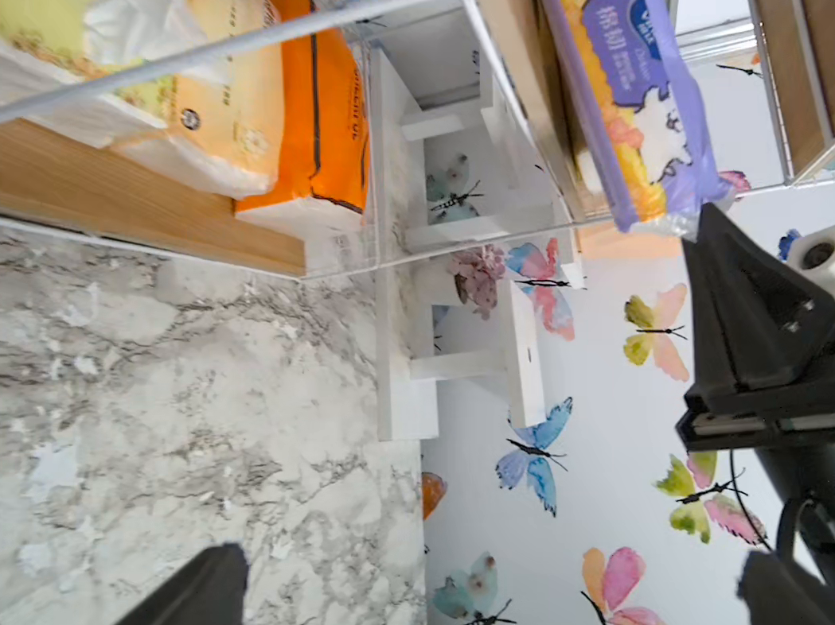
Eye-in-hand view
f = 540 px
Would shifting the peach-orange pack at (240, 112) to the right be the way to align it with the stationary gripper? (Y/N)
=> Y
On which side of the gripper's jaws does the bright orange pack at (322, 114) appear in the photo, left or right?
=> left
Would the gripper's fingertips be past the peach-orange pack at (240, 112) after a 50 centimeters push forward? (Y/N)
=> Y
